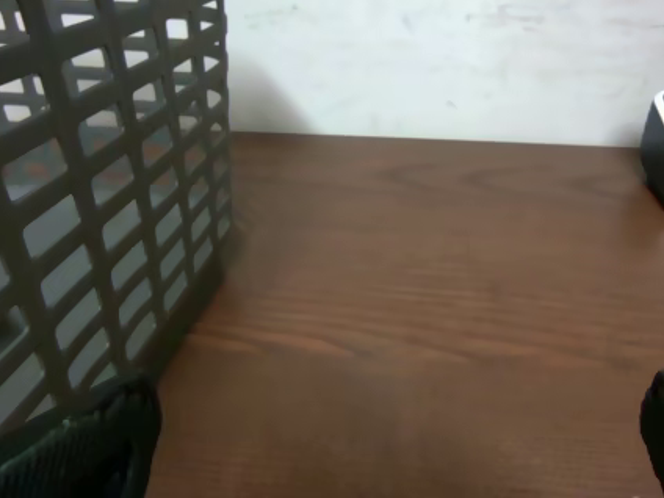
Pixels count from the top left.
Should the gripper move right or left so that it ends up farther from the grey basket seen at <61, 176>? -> right
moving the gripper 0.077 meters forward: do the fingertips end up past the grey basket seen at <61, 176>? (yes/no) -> no
